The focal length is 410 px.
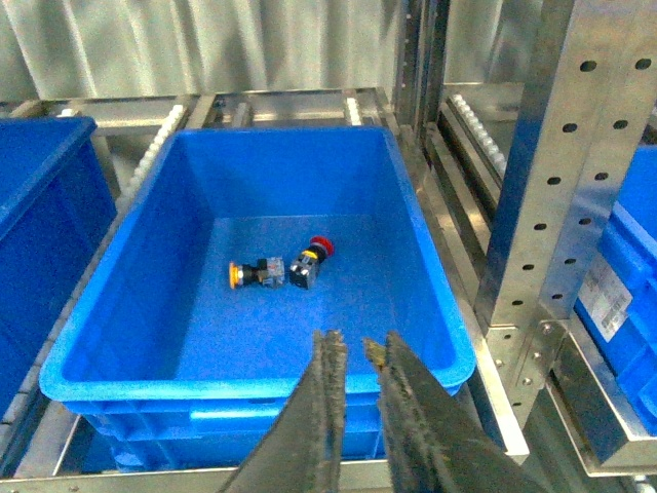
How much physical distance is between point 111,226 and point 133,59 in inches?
24.96

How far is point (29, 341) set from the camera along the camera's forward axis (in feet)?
1.635

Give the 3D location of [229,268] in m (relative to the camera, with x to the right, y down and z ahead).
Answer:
(-0.141, 0.024, 0.582)

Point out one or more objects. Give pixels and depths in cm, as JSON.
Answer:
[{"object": "yellow button", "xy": [248, 273], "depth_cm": 58.5}]

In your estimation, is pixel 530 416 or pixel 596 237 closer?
pixel 596 237

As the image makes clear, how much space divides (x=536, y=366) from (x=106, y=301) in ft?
1.667

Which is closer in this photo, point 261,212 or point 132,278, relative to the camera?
point 132,278

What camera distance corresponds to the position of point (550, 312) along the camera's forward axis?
47.0 centimetres

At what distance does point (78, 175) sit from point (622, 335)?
75.1 centimetres

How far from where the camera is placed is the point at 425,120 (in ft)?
3.275

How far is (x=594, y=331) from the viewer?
486 mm

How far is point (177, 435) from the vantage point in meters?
0.331

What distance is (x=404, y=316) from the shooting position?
18.56 inches

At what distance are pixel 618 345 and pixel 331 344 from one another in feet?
1.597

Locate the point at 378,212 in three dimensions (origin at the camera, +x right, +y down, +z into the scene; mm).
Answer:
(80, -64, 664)

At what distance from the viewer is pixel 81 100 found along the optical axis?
3.672 feet

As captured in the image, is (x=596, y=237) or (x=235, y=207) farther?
(x=235, y=207)

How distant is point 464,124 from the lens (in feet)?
3.236
